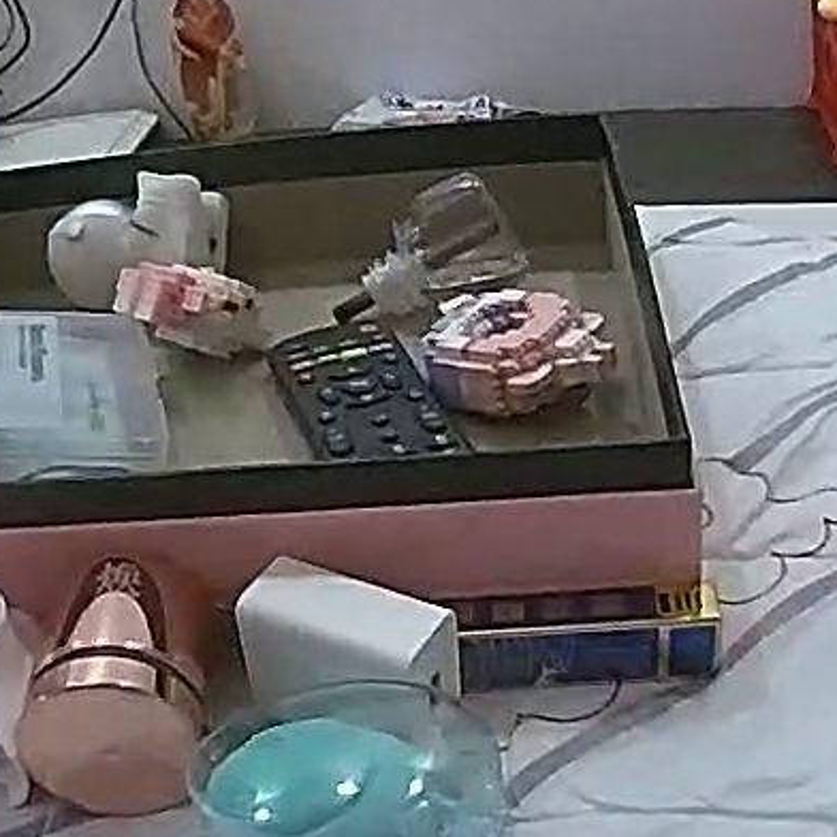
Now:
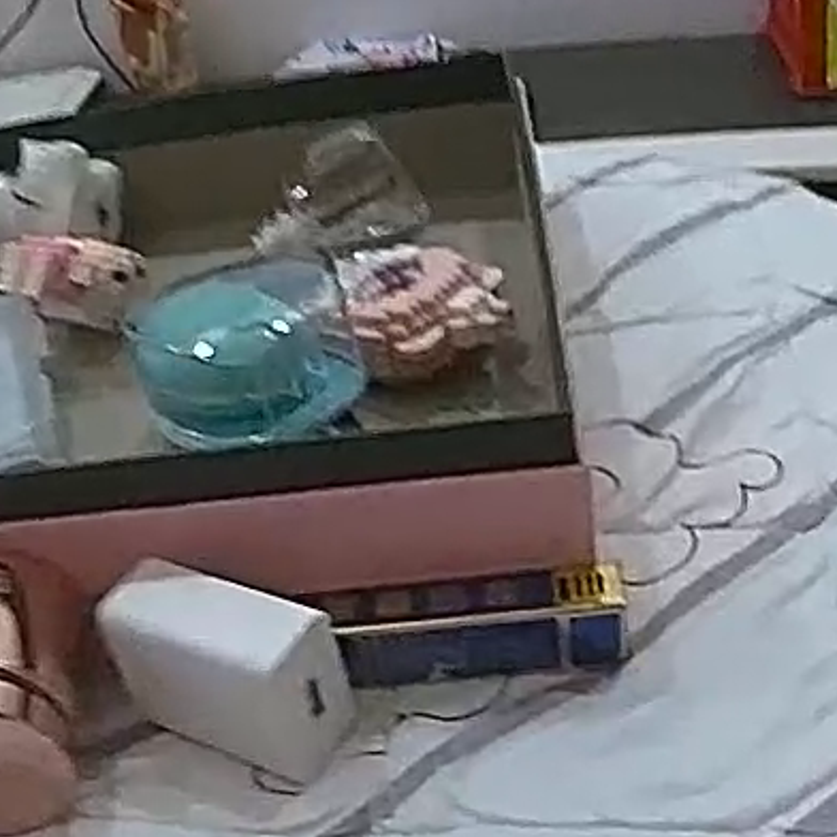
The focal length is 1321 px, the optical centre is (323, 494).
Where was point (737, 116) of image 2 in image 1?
[785, 185]
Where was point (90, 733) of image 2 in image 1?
[216, 723]
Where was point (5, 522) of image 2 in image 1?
[141, 520]
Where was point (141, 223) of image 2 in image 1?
[245, 256]
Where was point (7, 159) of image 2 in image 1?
[123, 188]
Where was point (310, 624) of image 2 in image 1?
[441, 623]
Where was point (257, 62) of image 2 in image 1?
[312, 113]
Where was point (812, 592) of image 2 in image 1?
out of view
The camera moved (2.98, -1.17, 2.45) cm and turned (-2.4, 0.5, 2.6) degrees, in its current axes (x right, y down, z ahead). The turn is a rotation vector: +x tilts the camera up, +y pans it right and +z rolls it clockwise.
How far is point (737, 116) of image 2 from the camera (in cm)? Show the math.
Match in image 1: (785, 185)
Lens distortion: too large to triangulate
Depth by eye ≈ 123.2 cm
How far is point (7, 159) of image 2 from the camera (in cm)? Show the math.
Match in image 1: (123, 188)
Lens distortion: too large to triangulate
Depth by eye ≈ 49.5 cm
